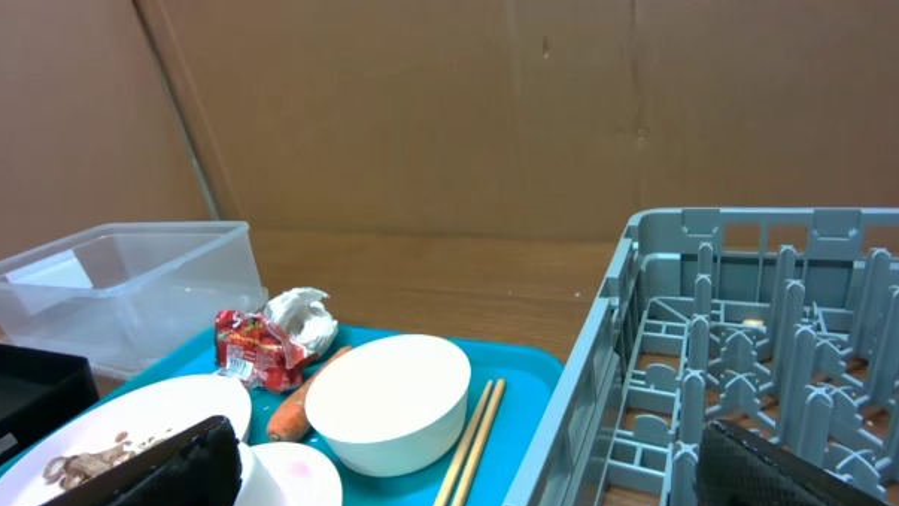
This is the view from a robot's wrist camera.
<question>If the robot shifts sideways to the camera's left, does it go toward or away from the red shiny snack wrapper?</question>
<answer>toward</answer>
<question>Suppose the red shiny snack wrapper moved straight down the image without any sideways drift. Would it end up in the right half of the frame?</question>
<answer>no</answer>
